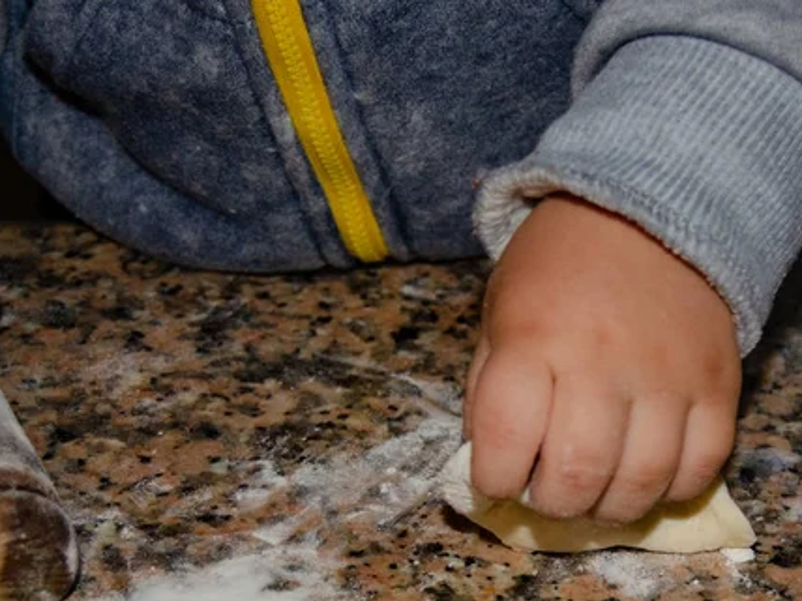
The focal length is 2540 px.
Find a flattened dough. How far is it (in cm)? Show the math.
Pixel: (589, 534)
Edge pixels: (446, 500), (754, 538)
Apparent size = sqrt((754 - 446)**2 + (538 - 500)**2) = 310 px
True size ~ 8.1 cm
Depth = focal length * true size / apparent size = 2540 * 8.1 / 310 = 66.4 cm
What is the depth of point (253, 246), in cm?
82.2
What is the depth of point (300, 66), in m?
0.76
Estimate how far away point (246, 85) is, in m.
0.78
